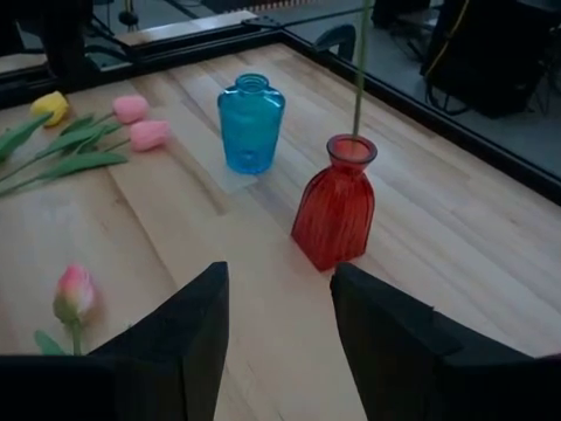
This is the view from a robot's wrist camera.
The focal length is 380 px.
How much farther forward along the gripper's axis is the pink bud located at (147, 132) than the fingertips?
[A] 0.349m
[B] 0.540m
A
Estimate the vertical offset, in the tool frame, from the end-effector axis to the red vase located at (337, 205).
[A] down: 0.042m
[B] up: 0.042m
A
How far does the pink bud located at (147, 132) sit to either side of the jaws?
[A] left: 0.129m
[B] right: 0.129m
A
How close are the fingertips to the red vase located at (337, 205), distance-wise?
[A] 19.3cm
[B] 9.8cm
A
